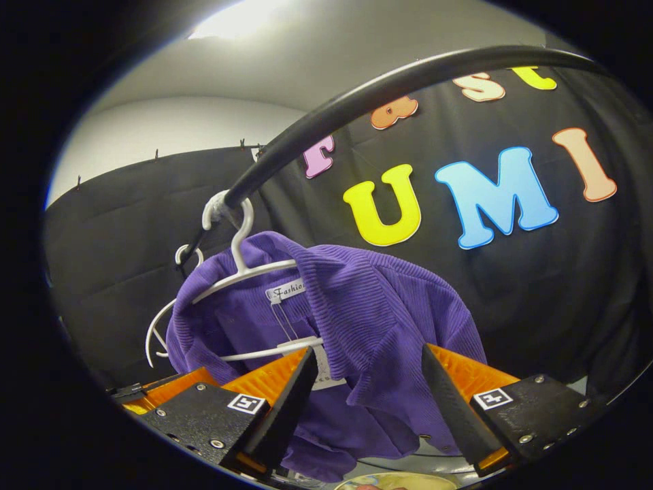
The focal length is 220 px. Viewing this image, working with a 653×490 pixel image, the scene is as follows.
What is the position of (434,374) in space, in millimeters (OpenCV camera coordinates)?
(61, 91, 99)

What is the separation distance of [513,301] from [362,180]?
0.803 metres

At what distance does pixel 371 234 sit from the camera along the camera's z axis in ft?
2.842

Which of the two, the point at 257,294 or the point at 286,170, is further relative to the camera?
the point at 286,170

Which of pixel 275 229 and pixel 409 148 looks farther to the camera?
pixel 275 229

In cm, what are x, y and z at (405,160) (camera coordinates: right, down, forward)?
(29.2, -37.7, 75.4)

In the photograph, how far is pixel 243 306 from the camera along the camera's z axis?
8.75 inches

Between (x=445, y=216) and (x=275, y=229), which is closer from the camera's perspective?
(x=445, y=216)

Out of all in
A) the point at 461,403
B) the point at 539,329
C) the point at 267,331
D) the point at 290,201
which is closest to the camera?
the point at 461,403

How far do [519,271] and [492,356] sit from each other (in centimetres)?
40.8

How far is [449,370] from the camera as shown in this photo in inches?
3.53

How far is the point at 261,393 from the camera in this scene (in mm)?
82

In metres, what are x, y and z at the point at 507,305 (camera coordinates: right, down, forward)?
(0.607, 0.241, 0.531)

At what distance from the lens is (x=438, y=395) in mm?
82

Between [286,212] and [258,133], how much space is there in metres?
1.331

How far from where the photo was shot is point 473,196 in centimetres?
59.3

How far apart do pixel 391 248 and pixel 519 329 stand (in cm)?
62.4

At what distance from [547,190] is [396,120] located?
67.1 cm

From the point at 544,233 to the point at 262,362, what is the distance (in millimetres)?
841

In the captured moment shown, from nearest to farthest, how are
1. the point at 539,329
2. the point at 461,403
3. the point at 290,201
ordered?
the point at 461,403
the point at 539,329
the point at 290,201

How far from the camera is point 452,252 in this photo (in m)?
0.661

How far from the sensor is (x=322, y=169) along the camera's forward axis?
99.8 cm

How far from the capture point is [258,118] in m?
1.864
